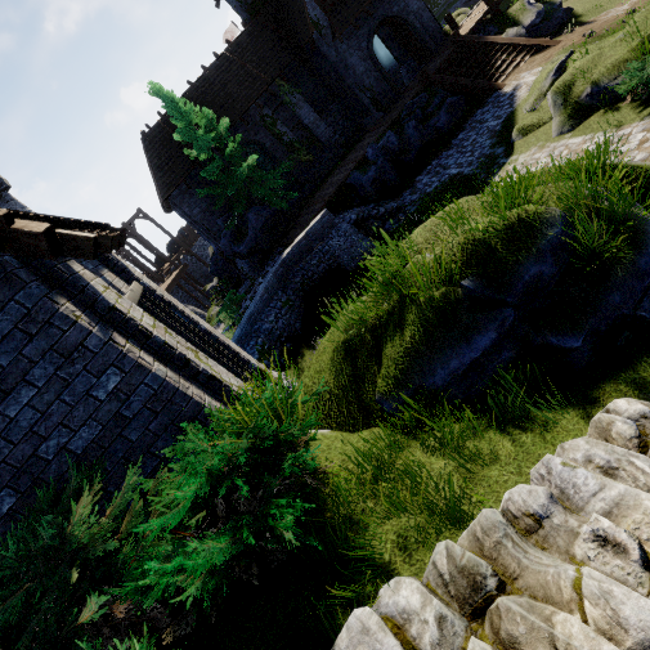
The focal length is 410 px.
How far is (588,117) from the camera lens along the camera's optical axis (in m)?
11.8

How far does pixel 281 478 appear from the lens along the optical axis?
362cm

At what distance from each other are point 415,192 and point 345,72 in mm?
9870

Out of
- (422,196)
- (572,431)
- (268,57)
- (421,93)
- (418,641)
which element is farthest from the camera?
(268,57)

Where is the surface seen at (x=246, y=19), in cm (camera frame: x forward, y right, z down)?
(2523, -511, -1983)

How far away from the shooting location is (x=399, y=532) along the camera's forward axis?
11.5 ft

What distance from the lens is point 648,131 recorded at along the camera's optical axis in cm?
949

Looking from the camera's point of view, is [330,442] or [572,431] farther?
[330,442]

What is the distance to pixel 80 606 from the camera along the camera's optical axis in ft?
11.5

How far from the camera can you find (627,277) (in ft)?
14.9

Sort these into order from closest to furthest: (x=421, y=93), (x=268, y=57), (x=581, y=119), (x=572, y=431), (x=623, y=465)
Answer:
(x=623, y=465) → (x=572, y=431) → (x=581, y=119) → (x=421, y=93) → (x=268, y=57)

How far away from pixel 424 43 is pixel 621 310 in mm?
25245

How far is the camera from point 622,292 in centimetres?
455

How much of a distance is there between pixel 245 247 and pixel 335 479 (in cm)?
1890

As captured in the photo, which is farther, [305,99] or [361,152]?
[305,99]

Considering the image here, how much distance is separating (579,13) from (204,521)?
3049 centimetres

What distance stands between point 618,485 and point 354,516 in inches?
79.6

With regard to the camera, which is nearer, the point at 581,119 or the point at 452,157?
the point at 581,119

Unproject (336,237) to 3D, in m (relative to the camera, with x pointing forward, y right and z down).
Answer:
(17.33, 0.48, -3.78)

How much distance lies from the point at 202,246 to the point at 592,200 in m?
48.2

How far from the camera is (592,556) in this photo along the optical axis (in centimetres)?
265

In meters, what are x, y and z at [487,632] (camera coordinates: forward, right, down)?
(2.46, 0.91, 1.71)

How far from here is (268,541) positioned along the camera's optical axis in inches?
120
